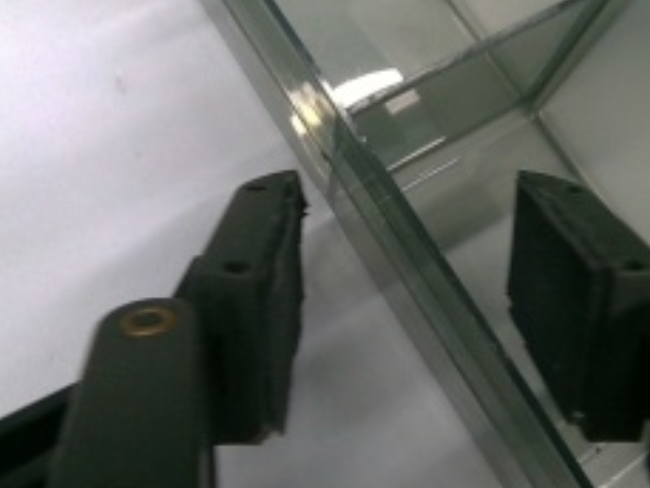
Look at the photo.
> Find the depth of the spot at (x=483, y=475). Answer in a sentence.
Measured from the camera, the spot at (x=483, y=475) is 105 mm away.
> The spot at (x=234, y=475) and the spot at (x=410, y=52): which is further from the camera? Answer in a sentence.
In terms of distance to the camera, between the spot at (x=234, y=475) and the spot at (x=410, y=52) the larger belongs to the spot at (x=410, y=52).
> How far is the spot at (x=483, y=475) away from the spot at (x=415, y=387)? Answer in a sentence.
The segment joining the spot at (x=483, y=475) and the spot at (x=415, y=387) has a length of 19 mm.
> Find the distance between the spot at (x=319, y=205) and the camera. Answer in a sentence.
The camera is separated from the spot at (x=319, y=205) by 117 mm.
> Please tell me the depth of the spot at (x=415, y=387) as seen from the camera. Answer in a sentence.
The spot at (x=415, y=387) lies at roughly 109 mm from the camera.
